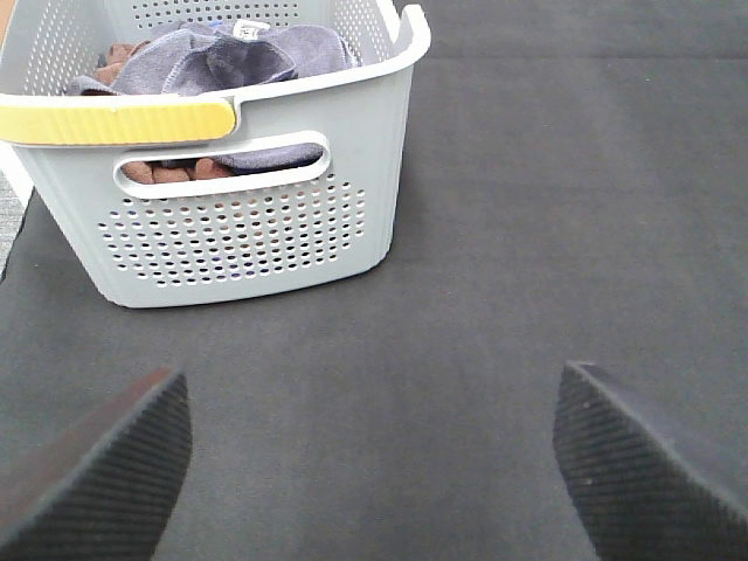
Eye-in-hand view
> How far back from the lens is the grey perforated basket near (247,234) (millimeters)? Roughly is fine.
383 millimeters.
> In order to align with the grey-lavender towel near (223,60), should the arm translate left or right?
Left.
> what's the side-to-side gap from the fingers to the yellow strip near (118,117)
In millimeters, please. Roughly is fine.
123 millimeters left.
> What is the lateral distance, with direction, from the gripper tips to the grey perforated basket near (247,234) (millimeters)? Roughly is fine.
79 millimeters left.
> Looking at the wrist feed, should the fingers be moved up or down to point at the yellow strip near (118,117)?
Up.
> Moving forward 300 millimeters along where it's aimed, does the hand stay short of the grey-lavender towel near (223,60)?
Yes.
